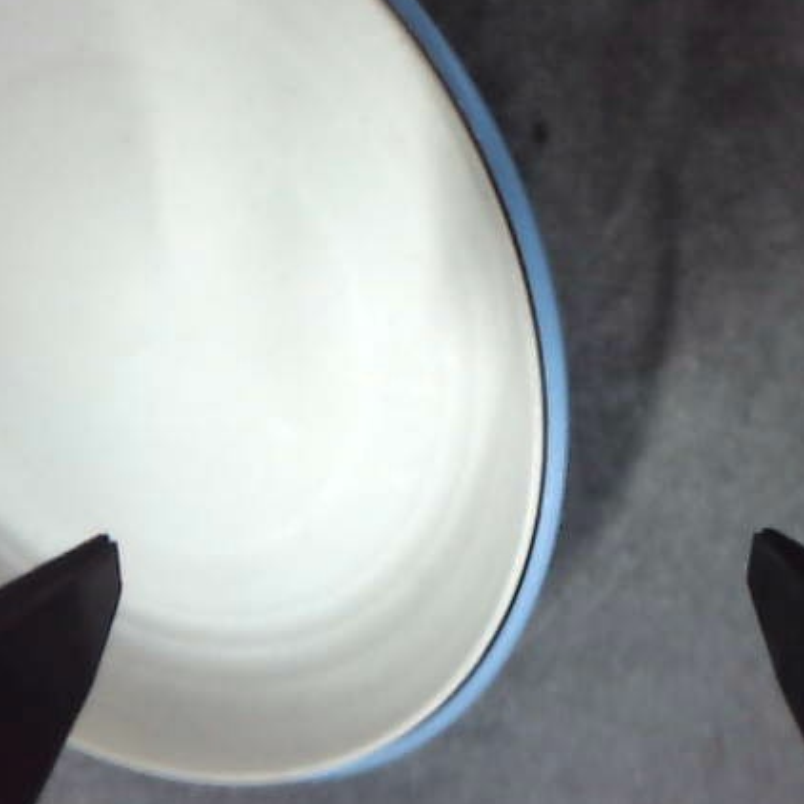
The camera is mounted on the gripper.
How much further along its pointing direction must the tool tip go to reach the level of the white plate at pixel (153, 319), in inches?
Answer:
about 3.6 in
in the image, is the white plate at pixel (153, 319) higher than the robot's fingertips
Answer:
yes
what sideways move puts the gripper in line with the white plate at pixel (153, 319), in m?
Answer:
0.068 m left
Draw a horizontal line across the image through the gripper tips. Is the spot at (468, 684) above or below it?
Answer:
below
